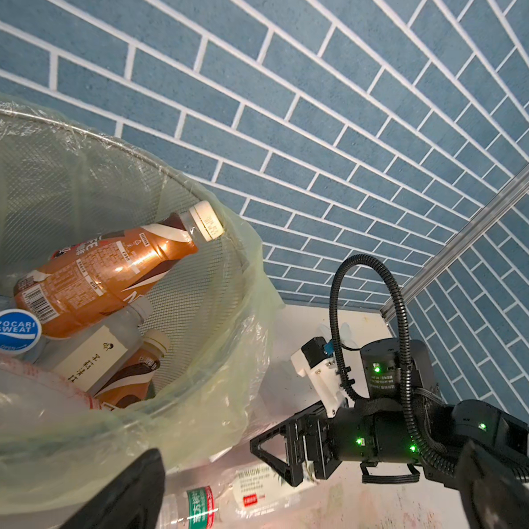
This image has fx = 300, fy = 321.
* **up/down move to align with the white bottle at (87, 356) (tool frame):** Down: 4 inches.
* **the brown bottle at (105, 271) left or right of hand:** Left.
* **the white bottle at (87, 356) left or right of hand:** Left.
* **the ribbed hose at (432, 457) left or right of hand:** Right.
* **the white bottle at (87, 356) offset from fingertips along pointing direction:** 7 inches.
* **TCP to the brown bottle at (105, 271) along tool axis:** 6 inches.
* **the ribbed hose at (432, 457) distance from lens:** 11 inches.
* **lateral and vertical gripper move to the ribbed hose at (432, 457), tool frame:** Right: 5 inches; down: 7 inches.
